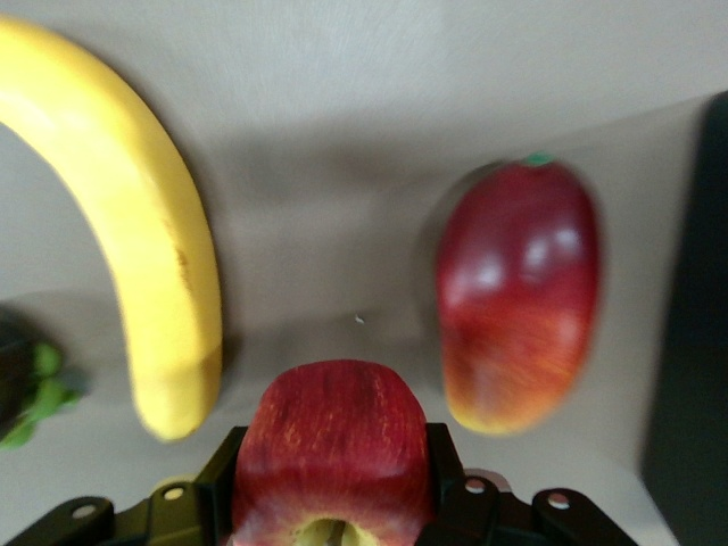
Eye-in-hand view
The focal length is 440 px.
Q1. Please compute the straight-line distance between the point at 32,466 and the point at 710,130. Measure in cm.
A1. 38.2 centimeters

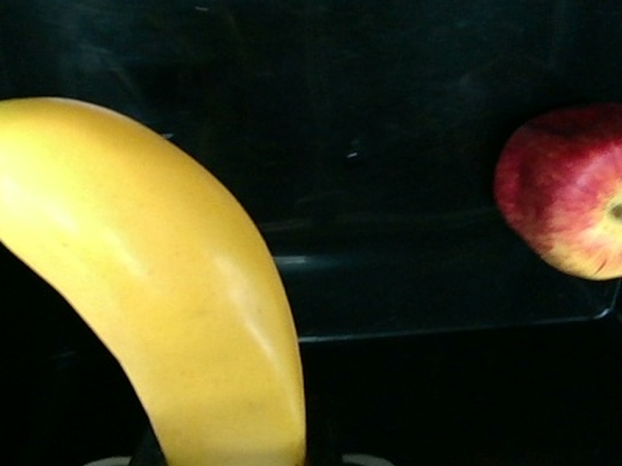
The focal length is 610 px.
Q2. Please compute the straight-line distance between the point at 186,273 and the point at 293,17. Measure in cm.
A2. 16.4 centimeters

